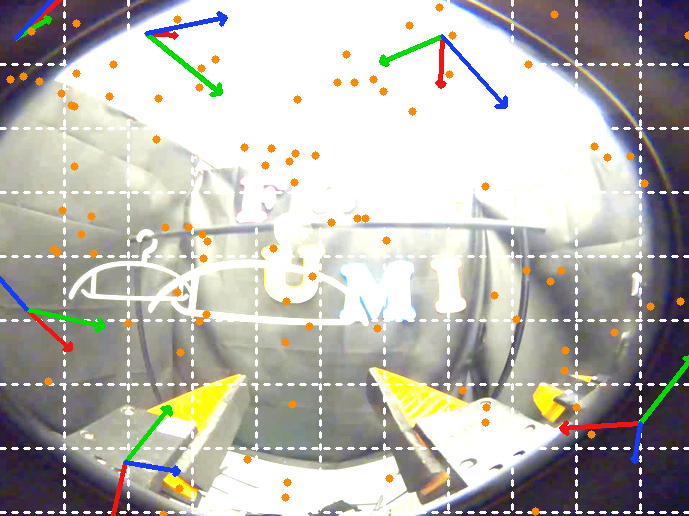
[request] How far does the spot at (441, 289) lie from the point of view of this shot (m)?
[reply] 1.1 metres from the camera.
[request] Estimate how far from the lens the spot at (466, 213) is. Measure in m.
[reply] The depth is 1.3 metres.
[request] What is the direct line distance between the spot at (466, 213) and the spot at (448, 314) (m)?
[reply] ~0.7 metres
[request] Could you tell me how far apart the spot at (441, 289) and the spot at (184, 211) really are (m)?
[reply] Looks like 1.7 metres.
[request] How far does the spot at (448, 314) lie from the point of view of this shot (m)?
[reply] Somewhere near 1.1 metres.
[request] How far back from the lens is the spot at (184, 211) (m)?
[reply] I'd estimate 1.2 metres.
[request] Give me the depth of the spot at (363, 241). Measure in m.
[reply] It's about 1.2 metres away.
